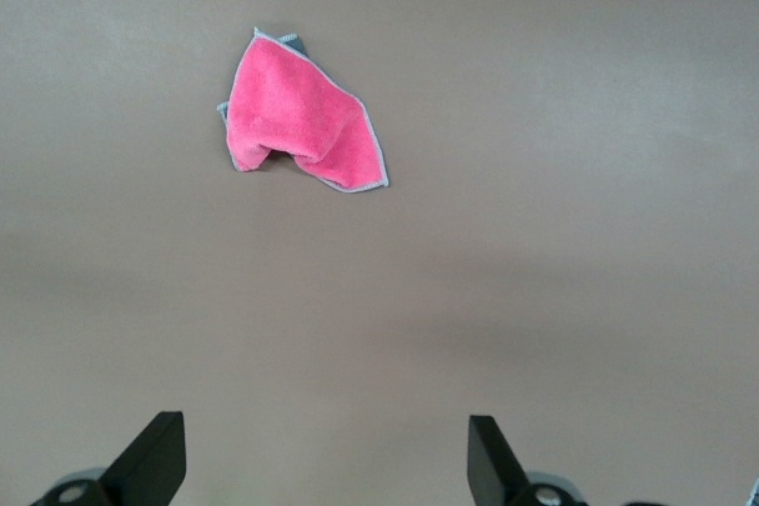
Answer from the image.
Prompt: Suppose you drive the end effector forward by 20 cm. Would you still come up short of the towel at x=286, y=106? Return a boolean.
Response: True

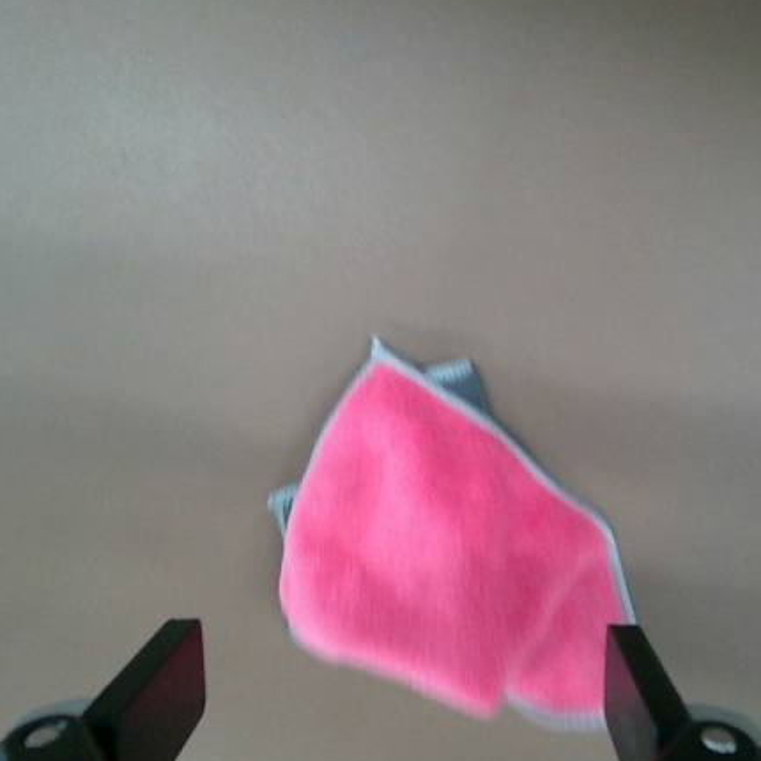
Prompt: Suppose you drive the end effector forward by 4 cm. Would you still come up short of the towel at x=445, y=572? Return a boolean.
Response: True

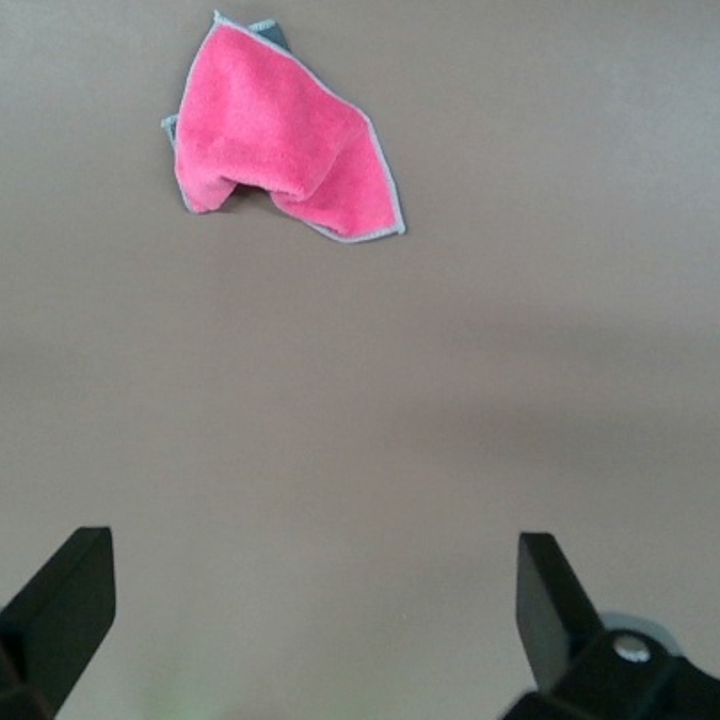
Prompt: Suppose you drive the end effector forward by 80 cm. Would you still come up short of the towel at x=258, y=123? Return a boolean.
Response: False

